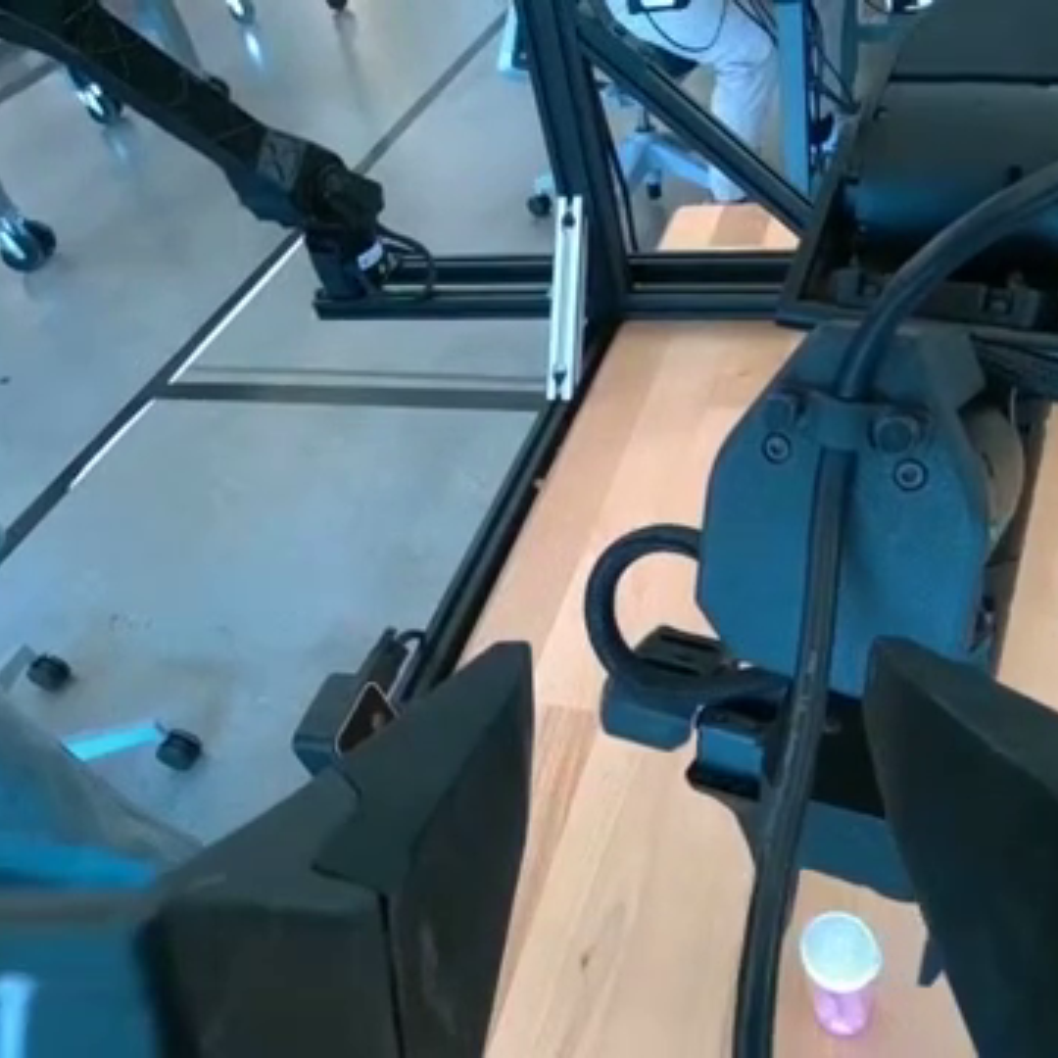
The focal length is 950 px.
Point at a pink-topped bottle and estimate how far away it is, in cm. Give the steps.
Position in the image: (839, 944)
Edges: (813, 981), (884, 963)
Size in the image = sqrt((884 - 813)**2 + (981 - 963)**2) = 73 px
Actual size ~ 2.7 cm
Depth = focal length * actual size / size in the image = 950 * 2.7 / 73 = 35.1 cm
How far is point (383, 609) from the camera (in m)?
1.802
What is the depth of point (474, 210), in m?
2.940
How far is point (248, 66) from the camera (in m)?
4.327
